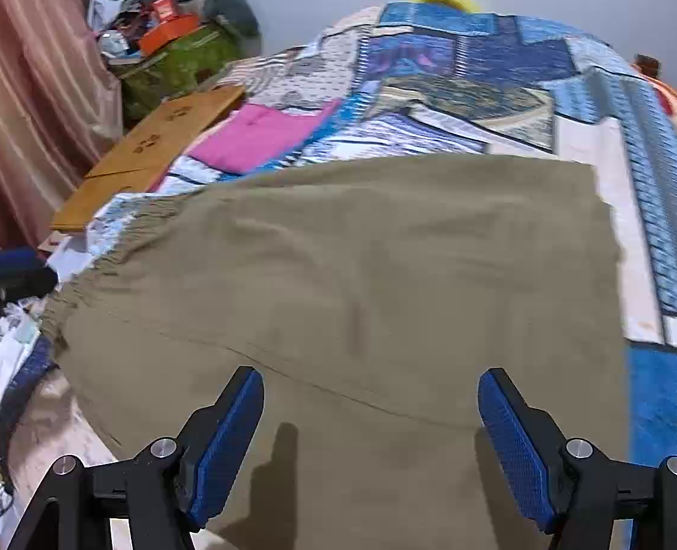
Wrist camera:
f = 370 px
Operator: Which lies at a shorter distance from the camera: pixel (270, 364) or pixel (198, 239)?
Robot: Of pixel (198, 239) and pixel (270, 364), the one nearer the lens is pixel (270, 364).
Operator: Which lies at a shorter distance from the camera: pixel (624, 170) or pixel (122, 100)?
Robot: Of pixel (122, 100) and pixel (624, 170), the one nearer the lens is pixel (624, 170).
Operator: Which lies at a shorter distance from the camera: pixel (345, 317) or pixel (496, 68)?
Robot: Of pixel (496, 68) and pixel (345, 317), the one nearer the lens is pixel (345, 317).
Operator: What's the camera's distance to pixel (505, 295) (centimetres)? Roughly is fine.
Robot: The depth of pixel (505, 295) is 20 cm.
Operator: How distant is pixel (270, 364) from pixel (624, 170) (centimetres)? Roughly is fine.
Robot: Pixel (270, 364) lies at a distance from pixel (624, 170) of about 38 cm.
